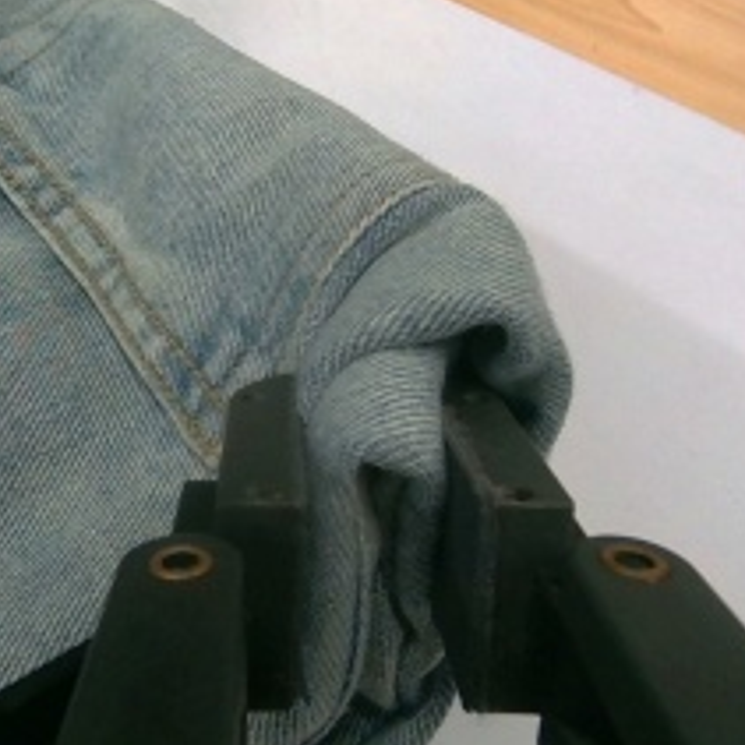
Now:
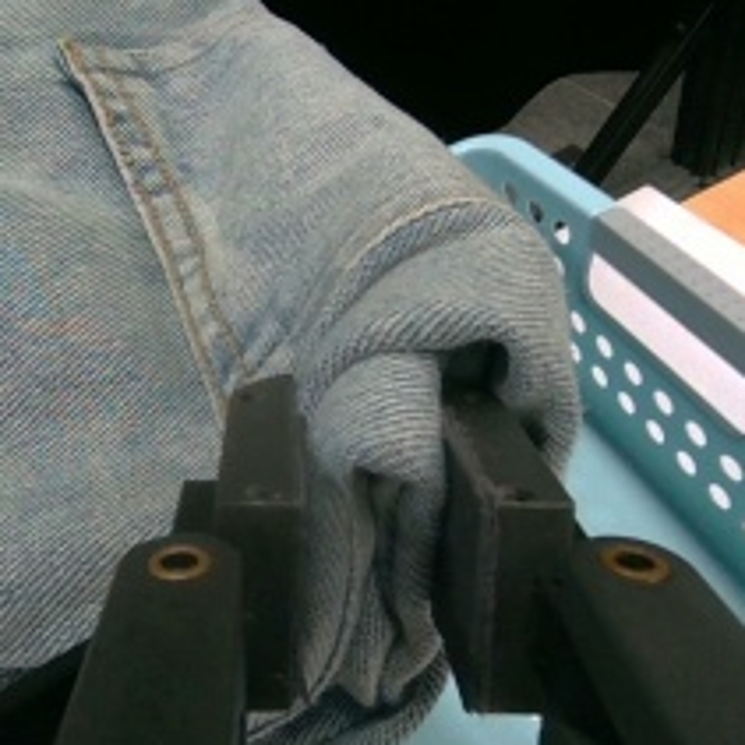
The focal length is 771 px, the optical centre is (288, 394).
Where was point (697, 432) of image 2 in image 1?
out of view
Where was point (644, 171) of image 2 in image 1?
out of view
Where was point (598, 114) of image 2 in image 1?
out of view
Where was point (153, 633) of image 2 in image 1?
on the gripper
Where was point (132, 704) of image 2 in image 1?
on the gripper
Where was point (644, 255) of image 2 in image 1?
out of view
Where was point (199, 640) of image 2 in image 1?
on the gripper
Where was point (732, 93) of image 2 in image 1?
out of view
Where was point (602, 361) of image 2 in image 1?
out of view
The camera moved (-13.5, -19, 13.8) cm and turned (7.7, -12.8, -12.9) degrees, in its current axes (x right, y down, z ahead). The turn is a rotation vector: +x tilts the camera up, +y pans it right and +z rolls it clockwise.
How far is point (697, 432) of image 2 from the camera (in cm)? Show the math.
Match in image 1: out of view, so can't triangulate
Estimated depth ≈ 23.9 cm
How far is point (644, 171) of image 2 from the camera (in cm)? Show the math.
Match in image 1: out of view, so can't triangulate
Estimated depth ≈ 114.8 cm
